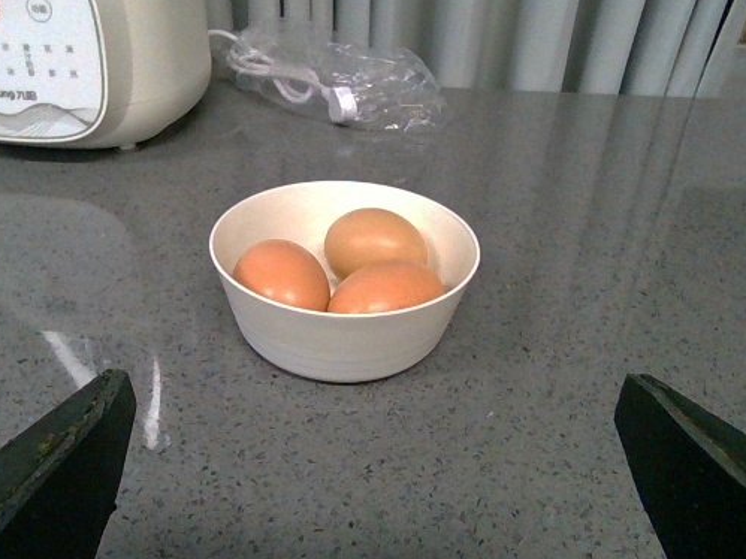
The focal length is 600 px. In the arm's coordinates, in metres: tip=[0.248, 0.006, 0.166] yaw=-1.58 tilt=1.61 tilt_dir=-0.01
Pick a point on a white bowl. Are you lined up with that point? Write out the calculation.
White bowl: at (320, 346)
Spot straight below the gripper: below the picture
Offset right in the picture ≈ -0.008 m
Offset up in the picture ≈ 0.112 m
Picture right, in the arm's axes = (cos(yaw), sin(yaw)) = (cos(-1.58), sin(-1.58)) = (-0.009, -1.000)
Picture up, in the arm's axes = (-sin(yaw), cos(yaw)) = (1.000, -0.009)
Move = offset right × picture right + offset up × picture up = -0.008 × (-0.009, -1.000) + 0.112 × (1.000, -0.009) = (0.112, 0.007) m
Target = tip + move = (0.248, 0.006) + (0.112, 0.007) = (0.360, 0.013) m
Distance to move = √(0.112² + 0.007²) = 0.112 m
Lined up (within 0.02 m)? 0.112 ≥ 0.02, so no
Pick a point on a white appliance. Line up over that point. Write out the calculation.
White appliance: at (48, 8)
Spot straight below the gripper: below the picture
Offset right in the picture ≈ -0.186 m
Offset up in the picture ≈ 0.340 m
Picture right, in the arm's axes = (cos(yaw), sin(yaw)) = (cos(-1.58), sin(-1.58)) = (-0.009, -1.000)
Picture up, in the arm's axes = (-sin(yaw), cos(yaw)) = (1.000, -0.009)
Move = offset right × picture right + offset up × picture up = -0.186 × (-0.009, -1.000) + 0.340 × (1.000, -0.009) = (0.342, 0.183) m
Target = tip + move = (0.248, 0.006) + (0.342, 0.183) = (0.590, 0.189) m
Distance to move = √(0.342² + 0.183²) = 0.388 m
Lined up before moving (within 0.02 m)? 0.388 ≥ 0.02, so no
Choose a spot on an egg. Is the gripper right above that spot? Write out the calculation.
Egg: at (277, 269)
Spot straight below the gripper: below the picture
Offset right in the picture ≈ -0.026 m
Offset up in the picture ≈ 0.145 m
Picture right, in the arm's axes = (cos(yaw), sin(yaw)) = (cos(-1.58), sin(-1.58)) = (-0.009, -1.000)
Picture up, in the arm's axes = (-sin(yaw), cos(yaw)) = (1.000, -0.009)
Move = offset right × picture right + offset up × picture up = -0.026 × (-0.009, -1.000) + 0.145 × (1.000, -0.009) = (0.145, 0.025) m
Target = tip + move = (0.248, 0.006) + (0.145, 0.025) = (0.393, 0.031) m
Distance to move = √(0.145² + 0.025²) = 0.147 m
Lined up (within 0.02 m)? 0.147 ≥ 0.02, so no
